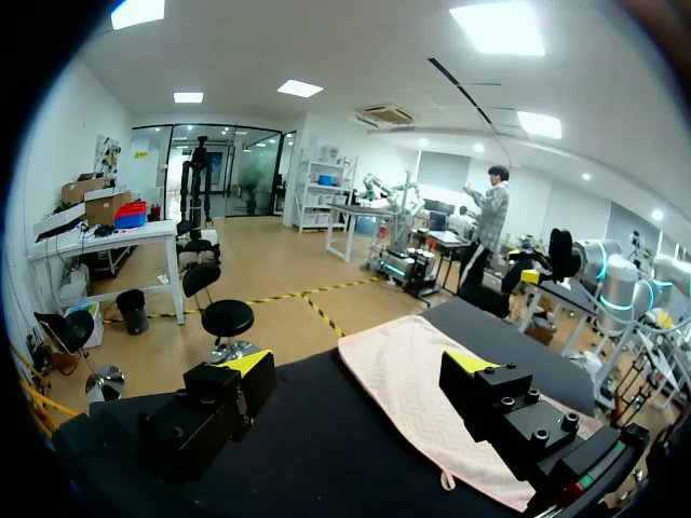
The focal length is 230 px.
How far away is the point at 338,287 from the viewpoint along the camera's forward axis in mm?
2323

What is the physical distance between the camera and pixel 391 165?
4.359m

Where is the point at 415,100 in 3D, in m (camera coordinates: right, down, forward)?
(0.803, -2.184, 2.354)

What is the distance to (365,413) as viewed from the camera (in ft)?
1.079

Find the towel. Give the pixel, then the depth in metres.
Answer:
(432, 400), 0.362 metres

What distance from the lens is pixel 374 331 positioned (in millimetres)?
541

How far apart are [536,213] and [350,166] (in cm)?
342.7

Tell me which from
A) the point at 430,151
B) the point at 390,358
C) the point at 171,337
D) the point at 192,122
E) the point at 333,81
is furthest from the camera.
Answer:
the point at 430,151

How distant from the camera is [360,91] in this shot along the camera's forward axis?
7.592ft

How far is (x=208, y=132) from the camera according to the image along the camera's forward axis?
2.975m

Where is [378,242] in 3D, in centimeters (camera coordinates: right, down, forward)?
(43.7, -43.9, 408.2)

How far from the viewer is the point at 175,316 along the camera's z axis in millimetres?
1316

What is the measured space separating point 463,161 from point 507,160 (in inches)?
36.01

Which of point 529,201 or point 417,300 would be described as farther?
point 529,201

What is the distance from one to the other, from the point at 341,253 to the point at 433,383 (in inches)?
112.39

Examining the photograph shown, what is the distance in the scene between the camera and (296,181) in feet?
12.042

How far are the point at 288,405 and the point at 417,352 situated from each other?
0.312 meters

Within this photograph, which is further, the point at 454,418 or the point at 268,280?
the point at 268,280
